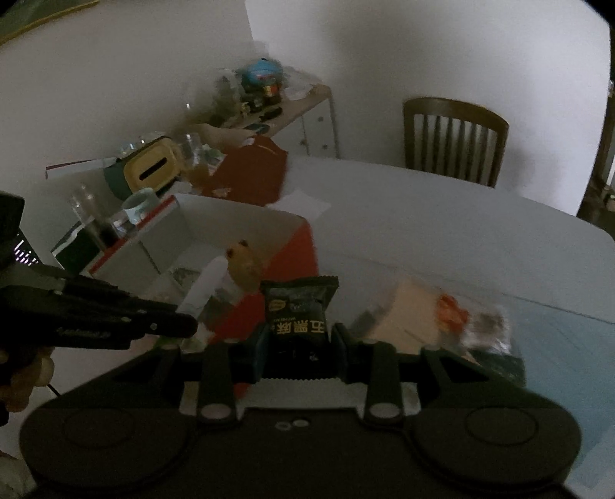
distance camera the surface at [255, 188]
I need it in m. Roughly 0.583 meters.
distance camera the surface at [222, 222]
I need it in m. Roughly 0.444 meters.
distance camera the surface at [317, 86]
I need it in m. Roughly 1.123 meters.
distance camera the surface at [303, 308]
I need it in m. Roughly 0.162 meters.
